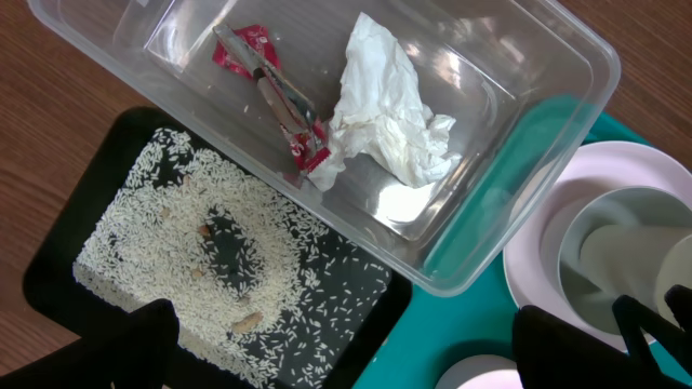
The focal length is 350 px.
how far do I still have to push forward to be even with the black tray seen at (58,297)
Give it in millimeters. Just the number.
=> 168
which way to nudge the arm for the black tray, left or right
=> left
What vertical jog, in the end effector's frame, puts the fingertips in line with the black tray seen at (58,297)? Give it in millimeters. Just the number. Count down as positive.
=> 147
